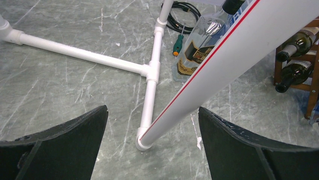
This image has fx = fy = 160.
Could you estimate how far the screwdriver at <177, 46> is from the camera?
0.521 metres.
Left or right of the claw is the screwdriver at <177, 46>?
Right.
